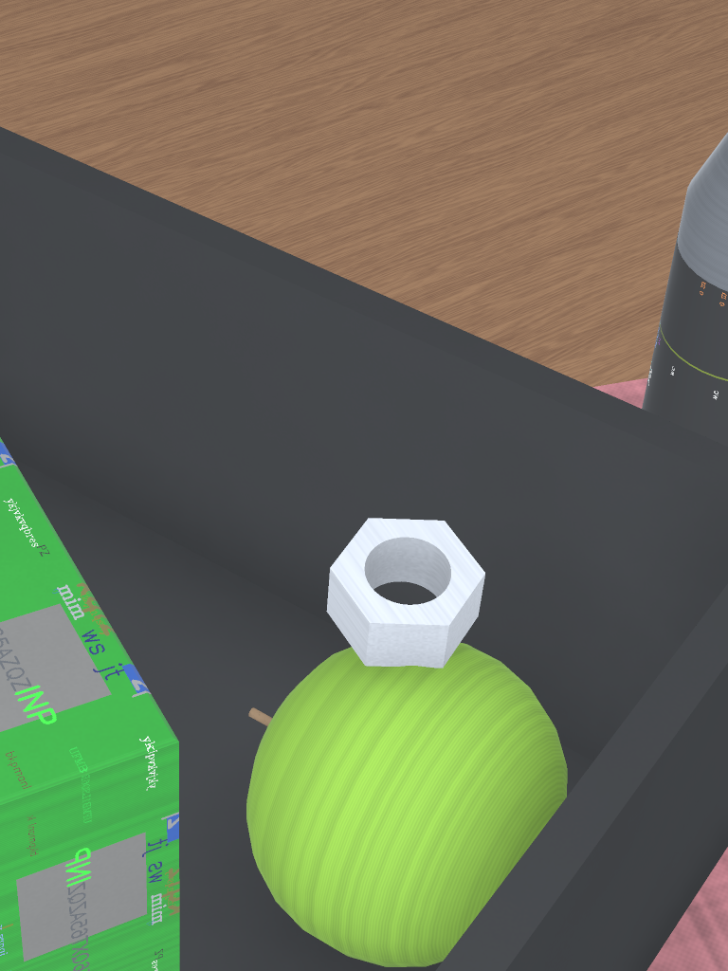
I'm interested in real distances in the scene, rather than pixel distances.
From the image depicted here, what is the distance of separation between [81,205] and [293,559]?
12.1 centimetres

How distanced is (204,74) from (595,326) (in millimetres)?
584

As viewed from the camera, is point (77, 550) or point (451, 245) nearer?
point (77, 550)

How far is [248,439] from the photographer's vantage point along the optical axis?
555mm

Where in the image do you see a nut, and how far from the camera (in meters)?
(412, 561), 0.472 meters

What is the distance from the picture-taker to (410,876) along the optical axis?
1.452 feet

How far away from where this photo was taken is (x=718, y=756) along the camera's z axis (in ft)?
1.498

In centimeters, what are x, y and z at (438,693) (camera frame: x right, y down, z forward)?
(1.7, 4.9, 45.4)

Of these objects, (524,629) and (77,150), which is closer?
(524,629)

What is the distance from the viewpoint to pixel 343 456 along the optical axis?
0.536 metres

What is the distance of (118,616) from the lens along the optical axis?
22.74 inches

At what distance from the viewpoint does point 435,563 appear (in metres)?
0.468

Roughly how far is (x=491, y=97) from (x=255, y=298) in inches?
65.99

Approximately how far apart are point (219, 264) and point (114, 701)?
222 mm

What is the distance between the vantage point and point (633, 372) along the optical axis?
70.55 inches

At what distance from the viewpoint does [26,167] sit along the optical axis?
54.5cm

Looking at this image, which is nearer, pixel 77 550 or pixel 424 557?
pixel 424 557

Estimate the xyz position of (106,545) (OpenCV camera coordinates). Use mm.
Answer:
(-80, 19, 600)
